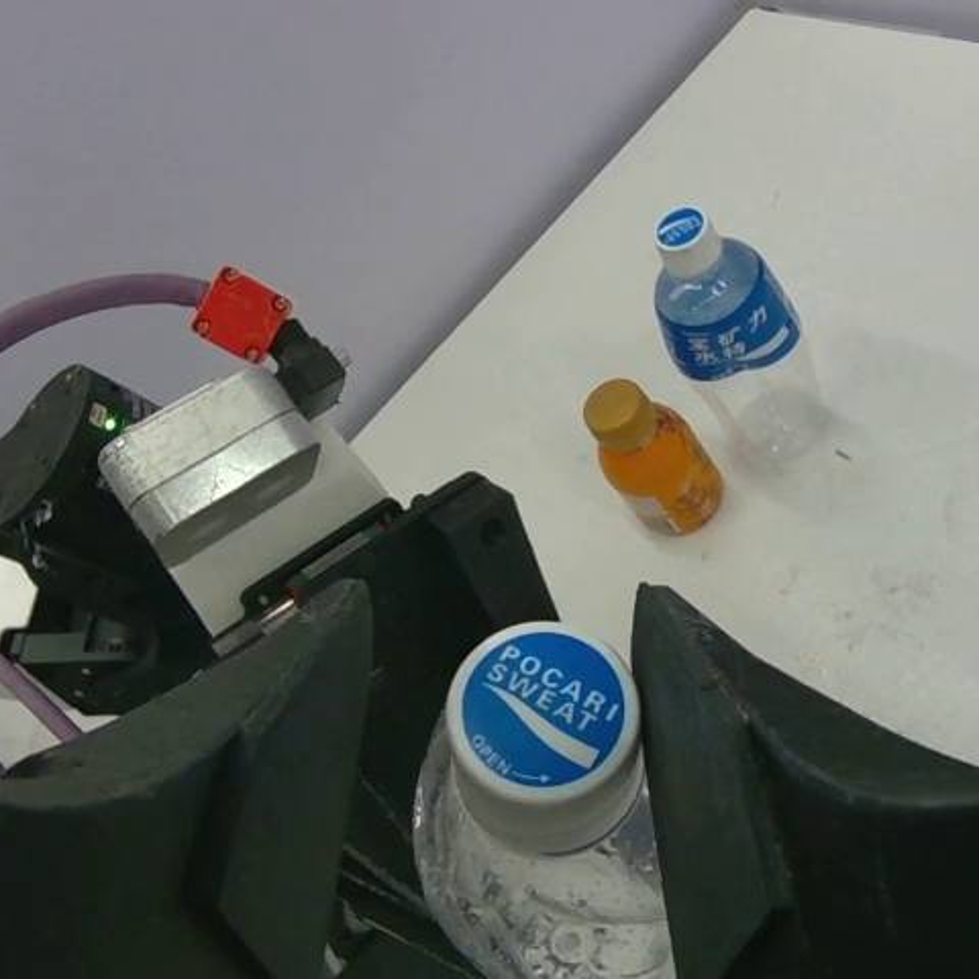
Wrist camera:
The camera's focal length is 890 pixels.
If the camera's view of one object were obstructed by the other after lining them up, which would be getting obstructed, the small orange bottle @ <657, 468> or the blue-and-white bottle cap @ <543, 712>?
the small orange bottle
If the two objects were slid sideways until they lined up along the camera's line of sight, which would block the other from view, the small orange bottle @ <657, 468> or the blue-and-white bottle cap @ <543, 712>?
the blue-and-white bottle cap
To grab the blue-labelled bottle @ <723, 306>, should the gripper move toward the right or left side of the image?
right
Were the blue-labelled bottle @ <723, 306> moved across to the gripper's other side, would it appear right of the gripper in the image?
no
